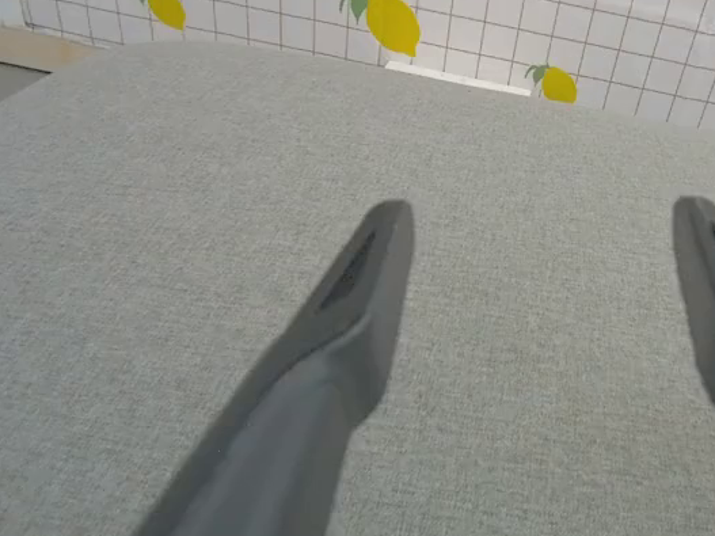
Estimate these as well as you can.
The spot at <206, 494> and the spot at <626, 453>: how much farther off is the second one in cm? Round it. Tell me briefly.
16 cm farther.
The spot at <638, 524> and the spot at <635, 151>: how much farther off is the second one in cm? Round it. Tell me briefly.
18 cm farther.
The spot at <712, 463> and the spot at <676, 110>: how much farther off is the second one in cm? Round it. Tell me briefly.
66 cm farther.
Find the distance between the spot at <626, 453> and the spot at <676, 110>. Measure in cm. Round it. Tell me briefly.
~81 cm
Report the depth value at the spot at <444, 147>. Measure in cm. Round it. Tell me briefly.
About 38 cm from the camera.
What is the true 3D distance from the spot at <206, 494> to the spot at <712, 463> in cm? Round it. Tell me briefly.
Estimated: 21 cm.
